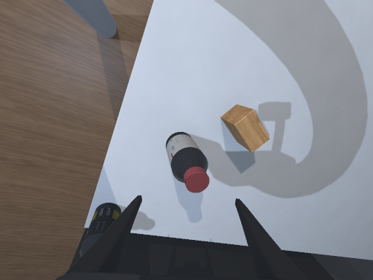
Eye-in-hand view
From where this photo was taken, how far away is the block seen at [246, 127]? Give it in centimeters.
The depth is 26.4 cm.
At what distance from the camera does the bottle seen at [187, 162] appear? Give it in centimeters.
I'd estimate 21.3 cm.
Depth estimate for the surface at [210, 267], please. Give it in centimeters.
I'd say 59.8 cm.
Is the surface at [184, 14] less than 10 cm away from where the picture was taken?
Nope.
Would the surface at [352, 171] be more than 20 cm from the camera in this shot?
Yep.
